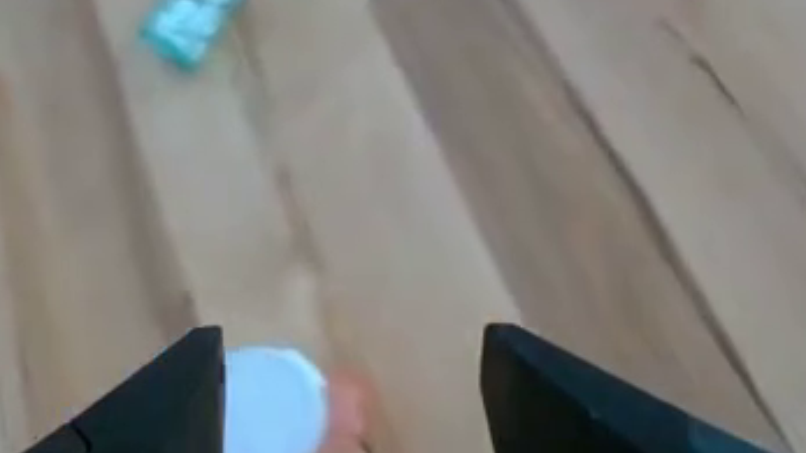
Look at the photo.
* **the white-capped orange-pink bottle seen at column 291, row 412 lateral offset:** Left 0.4in.
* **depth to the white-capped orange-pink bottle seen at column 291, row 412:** 6.0in.
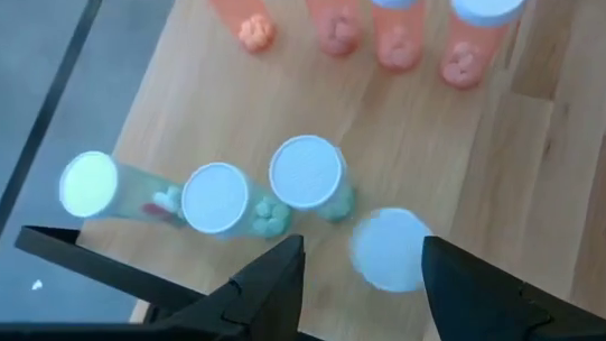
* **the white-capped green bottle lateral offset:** Right 0.3in.
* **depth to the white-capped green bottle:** 4.7in.
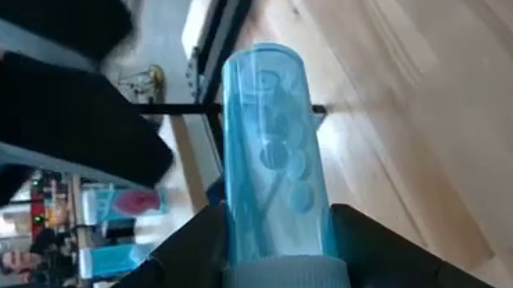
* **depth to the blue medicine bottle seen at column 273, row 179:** 3.8in.
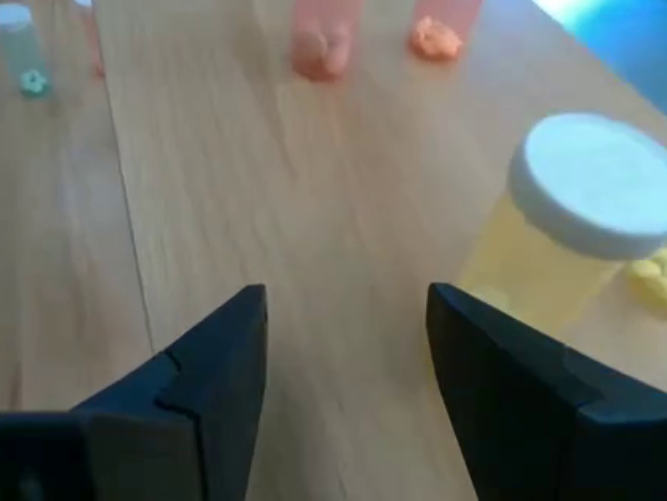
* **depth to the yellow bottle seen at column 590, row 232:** 2.9in.
